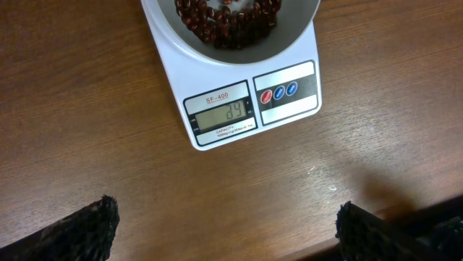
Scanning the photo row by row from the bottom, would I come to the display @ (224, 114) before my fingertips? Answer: no
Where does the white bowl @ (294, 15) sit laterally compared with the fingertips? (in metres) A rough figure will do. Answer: 0.05 metres right
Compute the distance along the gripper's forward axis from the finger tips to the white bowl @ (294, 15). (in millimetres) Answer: 134 millimetres
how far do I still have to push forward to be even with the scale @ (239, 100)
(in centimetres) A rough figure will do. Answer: 16 centimetres
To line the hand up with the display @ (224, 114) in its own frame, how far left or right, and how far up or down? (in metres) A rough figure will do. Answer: 0.01 metres left and 0.02 metres down
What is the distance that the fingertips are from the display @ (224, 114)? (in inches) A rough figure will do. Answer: 6 inches
